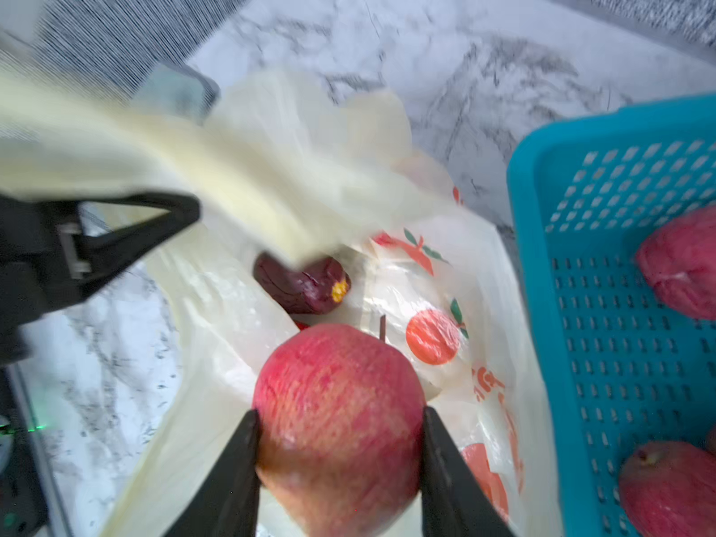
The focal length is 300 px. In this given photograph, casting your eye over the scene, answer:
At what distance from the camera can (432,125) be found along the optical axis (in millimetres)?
334

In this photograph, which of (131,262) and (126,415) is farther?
(126,415)

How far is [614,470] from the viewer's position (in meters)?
0.22

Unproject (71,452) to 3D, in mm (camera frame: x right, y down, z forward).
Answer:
(-295, 176, 293)

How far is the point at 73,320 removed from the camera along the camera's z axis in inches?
13.30

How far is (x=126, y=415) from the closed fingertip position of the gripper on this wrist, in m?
0.32

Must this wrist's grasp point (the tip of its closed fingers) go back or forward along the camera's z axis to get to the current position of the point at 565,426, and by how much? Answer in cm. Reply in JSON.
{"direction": "forward", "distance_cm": 5.5}

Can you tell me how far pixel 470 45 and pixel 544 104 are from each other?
112mm

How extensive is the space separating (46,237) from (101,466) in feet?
0.96

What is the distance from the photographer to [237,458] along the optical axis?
2.87 inches

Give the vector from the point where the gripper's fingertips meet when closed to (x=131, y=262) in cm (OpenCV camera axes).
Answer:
(-11.1, -5.2, 5.2)

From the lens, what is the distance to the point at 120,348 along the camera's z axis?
31.7 cm

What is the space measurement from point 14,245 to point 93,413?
0.29 meters

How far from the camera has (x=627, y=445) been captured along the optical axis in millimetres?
224

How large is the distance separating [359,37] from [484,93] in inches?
7.12

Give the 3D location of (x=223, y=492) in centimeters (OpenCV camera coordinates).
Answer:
(-3.0, 4.6, 6.4)

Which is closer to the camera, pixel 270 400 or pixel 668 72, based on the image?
pixel 270 400

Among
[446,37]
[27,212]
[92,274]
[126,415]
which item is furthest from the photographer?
[446,37]

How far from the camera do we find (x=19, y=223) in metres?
0.10

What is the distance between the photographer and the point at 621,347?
240mm

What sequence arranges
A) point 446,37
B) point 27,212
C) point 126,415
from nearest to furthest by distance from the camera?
1. point 27,212
2. point 126,415
3. point 446,37

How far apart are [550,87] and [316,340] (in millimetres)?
371

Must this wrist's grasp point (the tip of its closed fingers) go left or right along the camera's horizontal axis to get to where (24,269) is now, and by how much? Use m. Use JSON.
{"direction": "left", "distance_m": 0.115}

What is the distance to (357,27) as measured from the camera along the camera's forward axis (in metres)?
0.40

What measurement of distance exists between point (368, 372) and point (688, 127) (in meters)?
0.22

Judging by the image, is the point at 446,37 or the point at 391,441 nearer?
the point at 391,441

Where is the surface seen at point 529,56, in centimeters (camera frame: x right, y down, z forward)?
(18.7, -21.7, 34.0)
